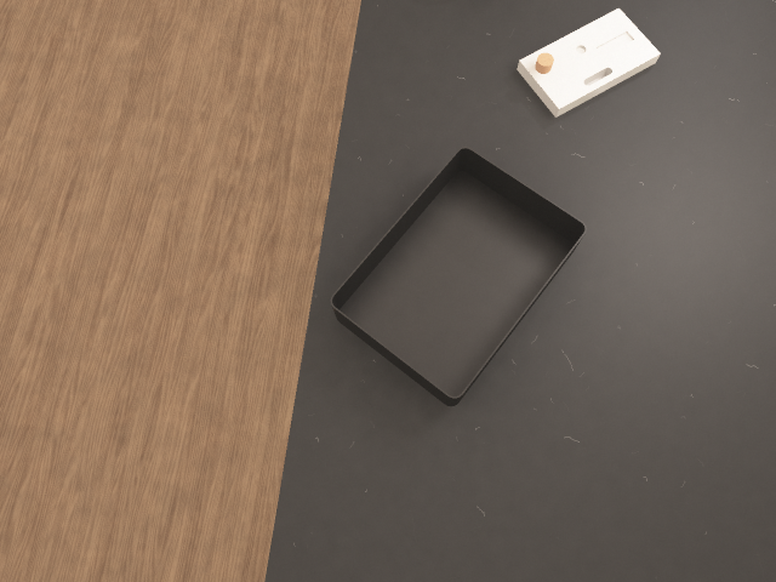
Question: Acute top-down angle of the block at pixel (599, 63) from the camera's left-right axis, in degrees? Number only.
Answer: 31

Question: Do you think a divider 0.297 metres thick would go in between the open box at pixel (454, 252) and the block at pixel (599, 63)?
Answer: No.

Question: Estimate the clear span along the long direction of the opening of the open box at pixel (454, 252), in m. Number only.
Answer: 0.268

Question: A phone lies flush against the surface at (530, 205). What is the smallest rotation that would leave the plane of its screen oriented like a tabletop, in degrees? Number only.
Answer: 90

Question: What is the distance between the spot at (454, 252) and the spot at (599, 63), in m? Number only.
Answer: 0.350

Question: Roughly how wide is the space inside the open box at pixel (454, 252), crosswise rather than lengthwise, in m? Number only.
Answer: 0.187

